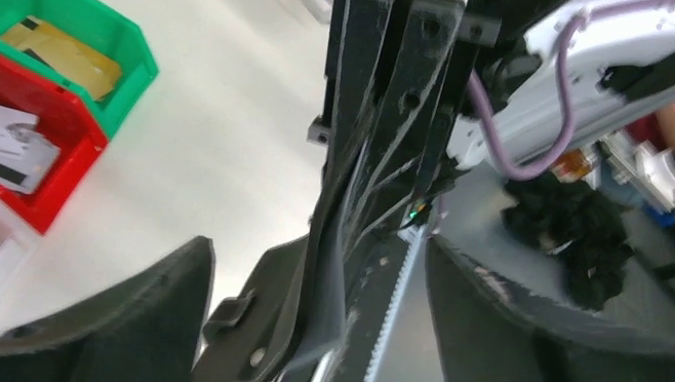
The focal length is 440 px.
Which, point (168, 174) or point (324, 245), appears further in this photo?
point (168, 174)

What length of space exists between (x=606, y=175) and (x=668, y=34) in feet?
3.769

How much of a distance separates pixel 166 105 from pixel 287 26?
0.950 feet

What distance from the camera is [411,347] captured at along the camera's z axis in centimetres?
62.5

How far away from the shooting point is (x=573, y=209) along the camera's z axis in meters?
0.890

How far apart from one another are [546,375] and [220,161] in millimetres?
529

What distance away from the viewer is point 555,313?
8.2 cm

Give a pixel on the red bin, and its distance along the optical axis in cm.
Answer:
[56,185], 40.4 cm

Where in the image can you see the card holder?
(281, 297)

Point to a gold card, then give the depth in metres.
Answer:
(61, 45), 0.489 metres

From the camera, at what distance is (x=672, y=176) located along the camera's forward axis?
135.2 centimetres

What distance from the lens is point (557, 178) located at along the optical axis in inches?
36.66

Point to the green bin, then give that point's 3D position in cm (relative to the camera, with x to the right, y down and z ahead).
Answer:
(127, 72), at (-25.4, -14.3, 52.4)

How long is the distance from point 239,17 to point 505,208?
0.606 meters

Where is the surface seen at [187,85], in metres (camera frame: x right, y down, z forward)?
(-0.201, -0.140, 0.583)

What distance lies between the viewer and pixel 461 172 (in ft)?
1.999

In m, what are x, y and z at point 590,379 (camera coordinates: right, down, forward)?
(0.035, 0.026, 0.063)

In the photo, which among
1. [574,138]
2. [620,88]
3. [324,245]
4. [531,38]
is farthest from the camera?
[574,138]

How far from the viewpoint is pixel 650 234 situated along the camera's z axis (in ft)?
12.004

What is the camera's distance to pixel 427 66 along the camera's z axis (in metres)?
0.193

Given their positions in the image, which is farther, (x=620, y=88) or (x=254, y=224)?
(x=254, y=224)
